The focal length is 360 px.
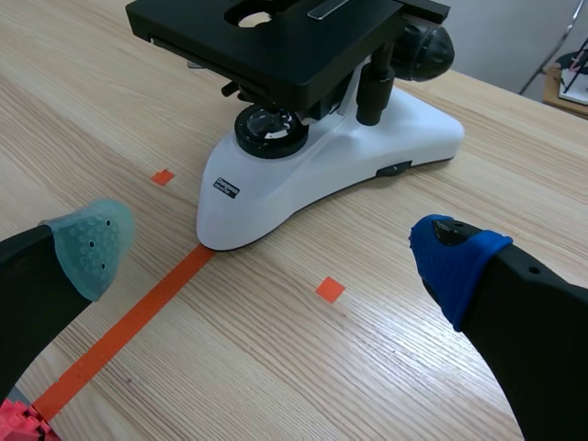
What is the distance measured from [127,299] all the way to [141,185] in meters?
0.128

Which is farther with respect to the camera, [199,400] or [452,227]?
[199,400]

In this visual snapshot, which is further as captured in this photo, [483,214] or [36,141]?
[36,141]

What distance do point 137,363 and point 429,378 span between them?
0.227 meters

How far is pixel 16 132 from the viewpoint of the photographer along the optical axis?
0.420m

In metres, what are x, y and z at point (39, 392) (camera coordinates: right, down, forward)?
(-0.193, 0.129, 0.262)

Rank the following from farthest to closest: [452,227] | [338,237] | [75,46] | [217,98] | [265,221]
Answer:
[75,46] → [217,98] → [338,237] → [265,221] → [452,227]

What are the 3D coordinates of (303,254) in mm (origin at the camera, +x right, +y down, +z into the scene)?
(3, 34, 337)

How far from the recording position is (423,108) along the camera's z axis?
0.381m

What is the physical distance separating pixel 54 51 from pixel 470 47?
128.3 cm

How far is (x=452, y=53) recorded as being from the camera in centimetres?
30.5

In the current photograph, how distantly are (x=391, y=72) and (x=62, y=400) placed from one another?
0.351m

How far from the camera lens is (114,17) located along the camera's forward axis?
0.577 metres

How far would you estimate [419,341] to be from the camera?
0.964 ft

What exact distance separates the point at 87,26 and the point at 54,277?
24.83 inches

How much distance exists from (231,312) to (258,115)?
0.171 meters

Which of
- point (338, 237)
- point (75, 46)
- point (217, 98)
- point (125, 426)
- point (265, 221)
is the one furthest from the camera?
point (75, 46)

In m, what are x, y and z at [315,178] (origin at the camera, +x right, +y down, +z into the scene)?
(0.014, -0.036, 0.326)

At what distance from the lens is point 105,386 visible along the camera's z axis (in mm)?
266

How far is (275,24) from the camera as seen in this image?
21.3 centimetres

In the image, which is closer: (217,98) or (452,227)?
(452,227)

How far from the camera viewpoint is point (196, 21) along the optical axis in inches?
8.36

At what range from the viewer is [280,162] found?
0.995ft
